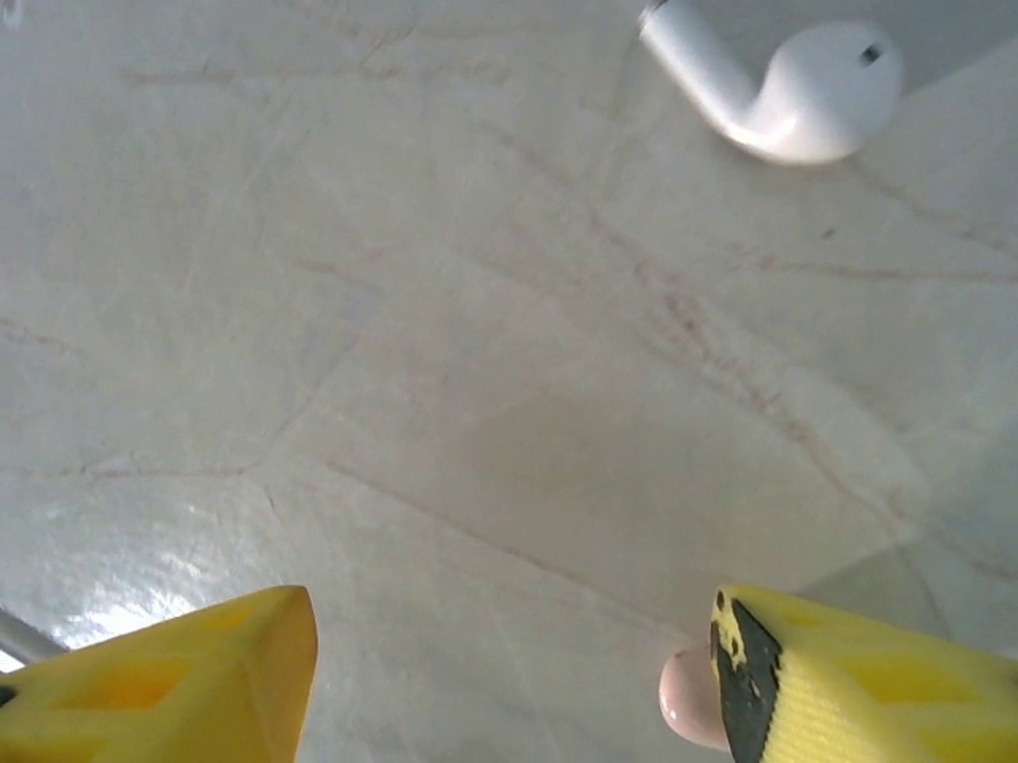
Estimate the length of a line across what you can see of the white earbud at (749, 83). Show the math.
Actual span ≈ 2.8 cm
Edge pixels: (669, 73), (898, 102)
Span in pixels = √((898 - 669)² + (102 - 73)²) = 231 px
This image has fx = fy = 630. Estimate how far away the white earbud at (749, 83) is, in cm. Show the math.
Distance = focal length × actual span / span in pixels = 630 × 2.8 / 231 = 7.6 cm
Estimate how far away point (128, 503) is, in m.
0.152
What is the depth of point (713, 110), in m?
0.082
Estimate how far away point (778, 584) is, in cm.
9.8
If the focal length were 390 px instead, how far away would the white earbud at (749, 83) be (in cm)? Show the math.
Distance = focal length × actual span / span in pixels = 390 × 2.8 / 231 = 4.7 cm
